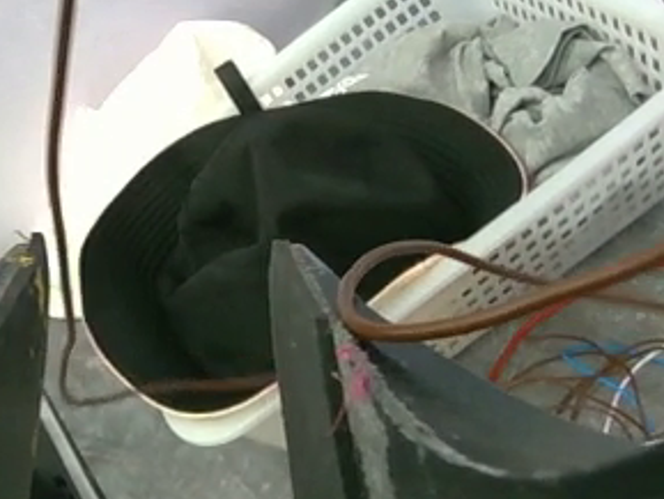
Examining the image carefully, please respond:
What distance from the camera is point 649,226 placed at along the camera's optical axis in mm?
555

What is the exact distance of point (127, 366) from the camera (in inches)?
19.63

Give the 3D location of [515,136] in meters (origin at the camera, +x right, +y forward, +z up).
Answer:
(0.102, 0.530, 0.065)

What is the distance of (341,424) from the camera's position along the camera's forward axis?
85mm

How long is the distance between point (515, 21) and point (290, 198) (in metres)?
0.267

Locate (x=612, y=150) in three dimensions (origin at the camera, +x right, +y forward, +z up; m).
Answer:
(0.134, 0.461, 0.049)

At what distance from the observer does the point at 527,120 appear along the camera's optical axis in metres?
0.527

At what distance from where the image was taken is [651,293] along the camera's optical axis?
53.0 cm

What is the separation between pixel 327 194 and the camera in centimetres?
46.6

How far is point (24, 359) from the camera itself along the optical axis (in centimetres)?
10.3

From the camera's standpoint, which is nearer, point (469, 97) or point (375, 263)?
point (375, 263)

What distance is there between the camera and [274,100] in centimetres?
65.4

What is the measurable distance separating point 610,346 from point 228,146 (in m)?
0.234

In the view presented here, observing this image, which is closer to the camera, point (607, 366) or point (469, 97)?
point (607, 366)

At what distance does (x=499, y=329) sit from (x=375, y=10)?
249 millimetres

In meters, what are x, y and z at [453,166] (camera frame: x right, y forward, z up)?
(0.067, 0.527, 0.048)

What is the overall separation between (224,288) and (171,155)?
0.191 m

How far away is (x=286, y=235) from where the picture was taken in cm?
45.1

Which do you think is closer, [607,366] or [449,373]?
[449,373]

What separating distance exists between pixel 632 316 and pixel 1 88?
1.855ft

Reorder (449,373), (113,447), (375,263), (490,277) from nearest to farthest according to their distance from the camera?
(449,373), (375,263), (490,277), (113,447)

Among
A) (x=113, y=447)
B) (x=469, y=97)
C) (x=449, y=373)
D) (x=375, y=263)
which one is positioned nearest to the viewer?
(x=449, y=373)
